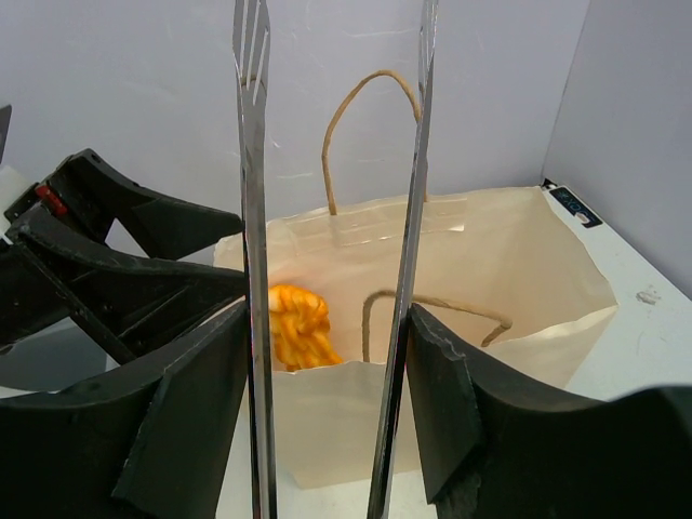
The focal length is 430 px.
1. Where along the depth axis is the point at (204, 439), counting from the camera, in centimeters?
10.0 cm.
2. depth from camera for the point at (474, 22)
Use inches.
22.5 in.
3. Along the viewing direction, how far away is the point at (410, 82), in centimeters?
60.3 cm.
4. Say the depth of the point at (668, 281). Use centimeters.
62.8 cm.
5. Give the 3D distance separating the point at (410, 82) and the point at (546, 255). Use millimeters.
373 mm.
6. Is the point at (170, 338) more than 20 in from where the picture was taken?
No.
